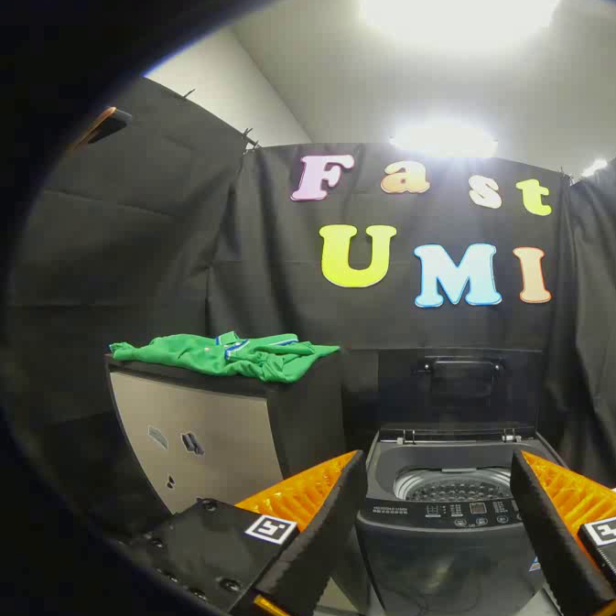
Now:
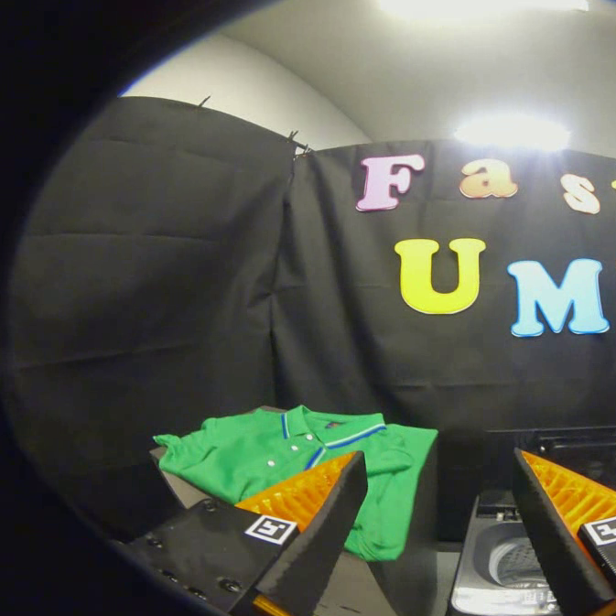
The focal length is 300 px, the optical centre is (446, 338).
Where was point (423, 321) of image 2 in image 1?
[338, 293]
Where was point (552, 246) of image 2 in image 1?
[455, 233]
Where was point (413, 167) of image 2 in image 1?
[344, 165]
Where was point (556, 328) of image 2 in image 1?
[454, 300]
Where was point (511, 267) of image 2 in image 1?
[417, 249]
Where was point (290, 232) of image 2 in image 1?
[233, 215]
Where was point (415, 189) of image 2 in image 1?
[342, 183]
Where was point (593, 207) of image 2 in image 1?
[495, 203]
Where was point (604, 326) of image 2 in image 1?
[497, 299]
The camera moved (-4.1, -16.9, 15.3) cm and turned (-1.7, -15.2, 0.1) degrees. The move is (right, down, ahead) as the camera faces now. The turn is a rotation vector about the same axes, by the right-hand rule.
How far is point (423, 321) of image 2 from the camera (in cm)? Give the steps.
Same point in image 1: (338, 293)
Lens distortion: too large to triangulate
Depth by eye ≈ 102.6 cm
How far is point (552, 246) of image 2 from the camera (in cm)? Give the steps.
Same point in image 1: (455, 233)
Lens distortion: too large to triangulate
Depth by eye ≈ 100.4 cm
